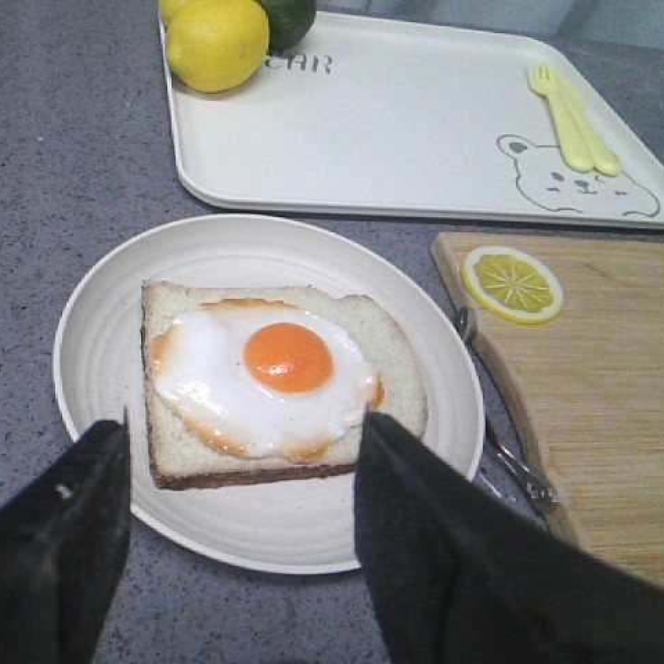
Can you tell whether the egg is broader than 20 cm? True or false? false
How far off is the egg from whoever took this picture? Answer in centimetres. 30.9 cm
